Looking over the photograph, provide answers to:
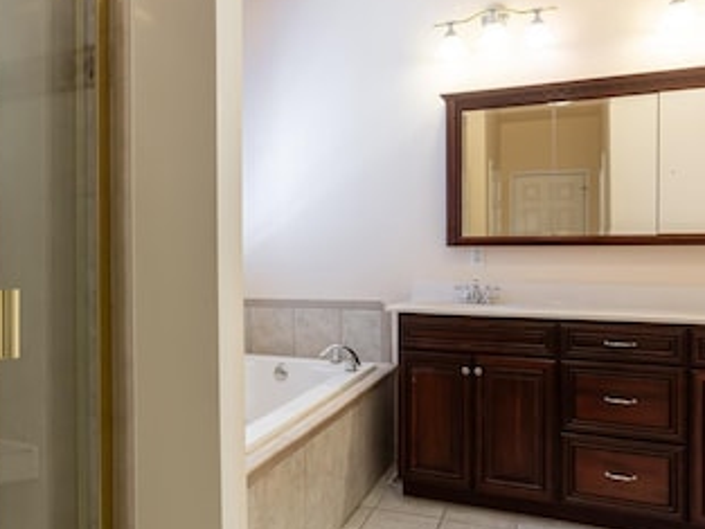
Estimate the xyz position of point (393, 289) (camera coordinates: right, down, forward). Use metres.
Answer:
(0.20, 0.13, 3.15)

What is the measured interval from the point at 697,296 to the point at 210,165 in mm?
2322

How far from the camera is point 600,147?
2812mm

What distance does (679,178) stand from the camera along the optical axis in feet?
8.93

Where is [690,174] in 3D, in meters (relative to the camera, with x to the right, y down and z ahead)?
(1.49, -0.40, 2.71)

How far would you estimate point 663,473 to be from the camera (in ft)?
7.67

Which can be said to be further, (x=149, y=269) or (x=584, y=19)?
(x=584, y=19)

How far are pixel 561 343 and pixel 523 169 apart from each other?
91 cm

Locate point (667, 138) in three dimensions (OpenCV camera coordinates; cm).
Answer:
(141, -57, 273)

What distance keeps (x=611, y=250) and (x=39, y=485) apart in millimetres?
2549

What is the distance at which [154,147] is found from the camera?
1.40 m

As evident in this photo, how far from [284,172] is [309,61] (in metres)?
0.64

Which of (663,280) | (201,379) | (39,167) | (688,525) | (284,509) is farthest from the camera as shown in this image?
(663,280)

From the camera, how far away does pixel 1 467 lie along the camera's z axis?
96 cm

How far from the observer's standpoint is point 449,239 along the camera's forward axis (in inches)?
118

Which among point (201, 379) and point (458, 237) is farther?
point (458, 237)

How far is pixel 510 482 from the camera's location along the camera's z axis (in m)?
2.51

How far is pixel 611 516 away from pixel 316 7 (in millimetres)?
2916

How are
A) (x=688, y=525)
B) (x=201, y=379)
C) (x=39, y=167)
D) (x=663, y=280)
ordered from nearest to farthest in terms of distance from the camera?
1. (x=39, y=167)
2. (x=201, y=379)
3. (x=688, y=525)
4. (x=663, y=280)

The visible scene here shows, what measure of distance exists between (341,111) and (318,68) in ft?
0.95

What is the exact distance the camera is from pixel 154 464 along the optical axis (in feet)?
4.61

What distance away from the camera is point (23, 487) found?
1068 mm
